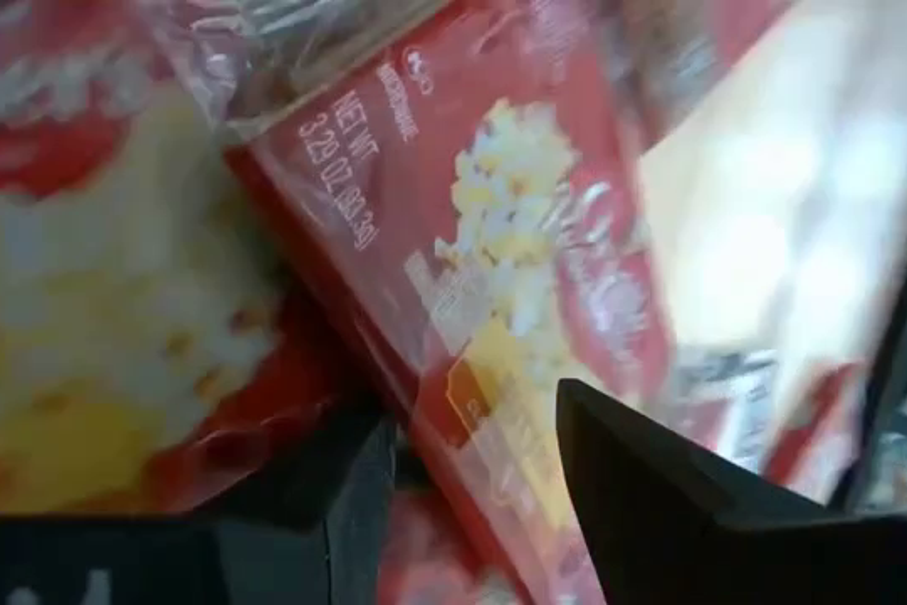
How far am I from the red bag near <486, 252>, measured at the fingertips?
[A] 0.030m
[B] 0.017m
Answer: A
